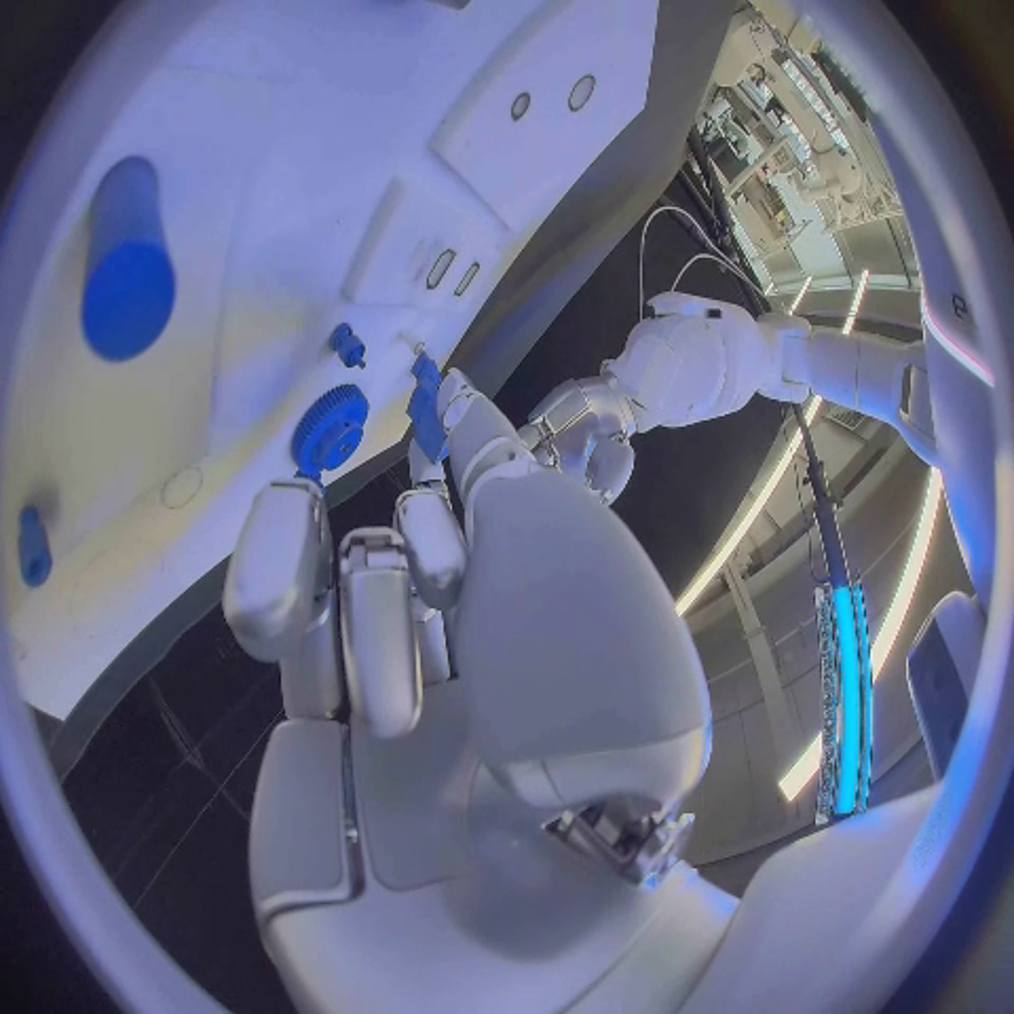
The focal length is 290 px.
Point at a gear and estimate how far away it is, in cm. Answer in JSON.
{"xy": [328, 429], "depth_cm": 16.0}
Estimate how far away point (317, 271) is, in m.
0.089
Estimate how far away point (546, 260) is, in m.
0.291
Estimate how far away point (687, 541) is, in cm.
108.6
